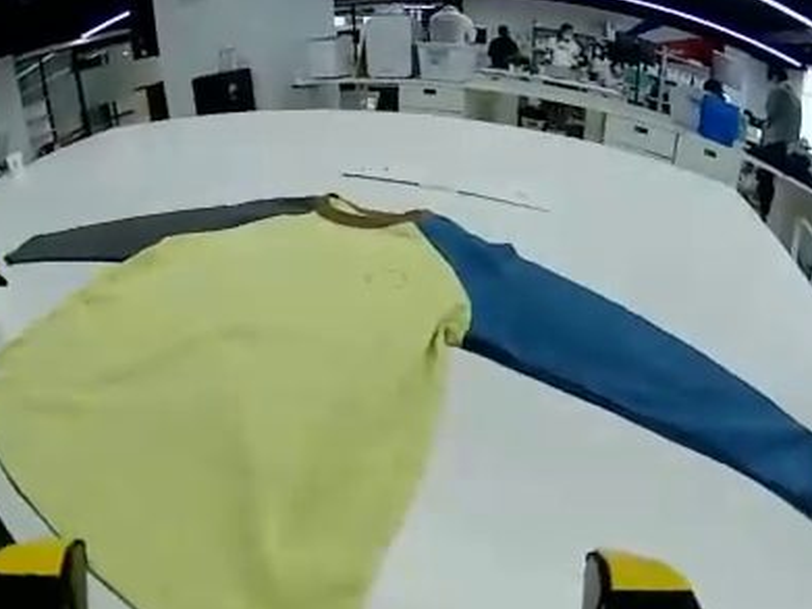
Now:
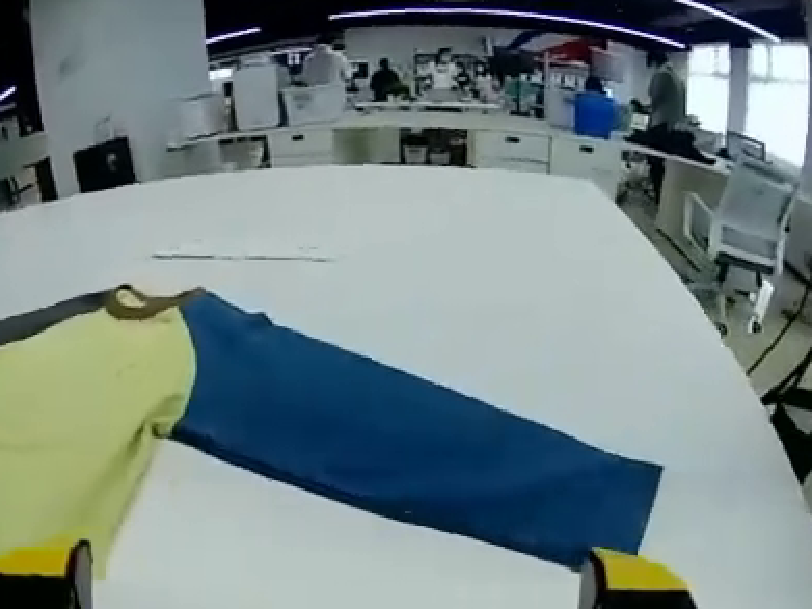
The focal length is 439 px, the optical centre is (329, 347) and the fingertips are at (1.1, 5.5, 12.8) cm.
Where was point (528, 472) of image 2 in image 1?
[753, 424]
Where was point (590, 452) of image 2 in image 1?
[785, 418]
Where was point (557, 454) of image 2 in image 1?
[765, 414]
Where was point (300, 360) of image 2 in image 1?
[560, 293]
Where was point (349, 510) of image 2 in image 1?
[645, 433]
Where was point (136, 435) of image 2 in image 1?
[432, 338]
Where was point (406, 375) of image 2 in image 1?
[647, 322]
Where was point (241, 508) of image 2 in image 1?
[551, 422]
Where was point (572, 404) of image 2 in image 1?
[761, 376]
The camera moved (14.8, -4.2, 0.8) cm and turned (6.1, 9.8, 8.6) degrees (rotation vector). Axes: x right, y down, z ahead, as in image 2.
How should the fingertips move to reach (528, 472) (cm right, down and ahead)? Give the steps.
In image 1: (753, 424)
Lens distortion: too large to triangulate
Estimated depth: about 22.7 cm
Right of the camera: about 11.4 cm
Down from the camera: about 7.2 cm
From the fingertips = (right, down, depth) - fingertips = (11.4, 7.2, 22.7) - (1.1, 5.5, 12.8) = (10.3, 1.7, 9.9) cm
Would closing now pinch that exact spot? no
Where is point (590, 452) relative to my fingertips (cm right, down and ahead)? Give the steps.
In image 1: (785, 418)
Lens distortion: too large to triangulate
Estimated depth: about 23.2 cm
Right of the camera: about 16.2 cm
Down from the camera: about 6.5 cm
From the fingertips = (right, down, depth) - fingertips = (16.2, 6.5, 23.2) - (1.1, 5.5, 12.8) = (15.1, 1.0, 10.4) cm
Would closing now pinch that exact spot? no
